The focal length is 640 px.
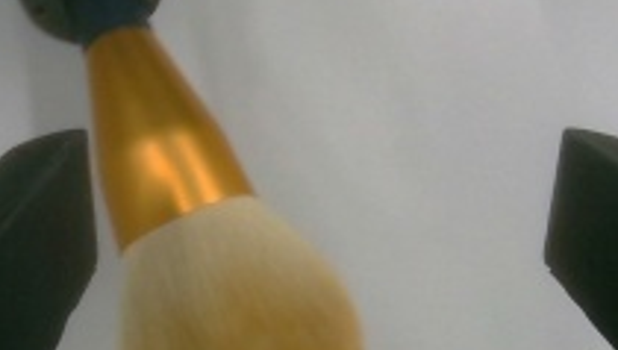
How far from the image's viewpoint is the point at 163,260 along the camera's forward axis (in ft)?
0.405

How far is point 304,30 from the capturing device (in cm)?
21.8

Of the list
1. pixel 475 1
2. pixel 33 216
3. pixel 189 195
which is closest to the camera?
pixel 33 216

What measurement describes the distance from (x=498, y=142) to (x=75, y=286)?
0.584ft

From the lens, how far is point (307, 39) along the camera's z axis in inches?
8.57

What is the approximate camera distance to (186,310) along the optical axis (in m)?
0.119

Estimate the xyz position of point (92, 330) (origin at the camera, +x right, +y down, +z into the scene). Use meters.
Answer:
(-0.065, 0.047, 0.191)

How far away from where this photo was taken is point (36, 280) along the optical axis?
76 mm

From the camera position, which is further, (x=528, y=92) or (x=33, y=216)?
(x=528, y=92)

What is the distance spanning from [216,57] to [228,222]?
9.6 centimetres

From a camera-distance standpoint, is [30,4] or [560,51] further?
[560,51]

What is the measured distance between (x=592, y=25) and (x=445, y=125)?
0.075 meters

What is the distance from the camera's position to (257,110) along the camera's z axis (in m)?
0.211

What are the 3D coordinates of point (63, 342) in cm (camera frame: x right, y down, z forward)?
(-7.3, 5.0, 18.9)

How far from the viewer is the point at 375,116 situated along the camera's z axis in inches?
8.72

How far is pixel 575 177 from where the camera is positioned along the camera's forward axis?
9.7cm

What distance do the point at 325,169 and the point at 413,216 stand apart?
34 mm

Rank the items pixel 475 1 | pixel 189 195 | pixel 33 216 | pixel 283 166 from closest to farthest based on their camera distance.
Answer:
pixel 33 216, pixel 189 195, pixel 283 166, pixel 475 1

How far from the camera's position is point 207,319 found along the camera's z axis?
118 mm

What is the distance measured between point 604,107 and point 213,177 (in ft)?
0.577

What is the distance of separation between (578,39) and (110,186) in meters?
0.193

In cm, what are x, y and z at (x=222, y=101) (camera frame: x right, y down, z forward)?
(-2.9, -2.4, 20.8)

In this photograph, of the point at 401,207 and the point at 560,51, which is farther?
the point at 560,51
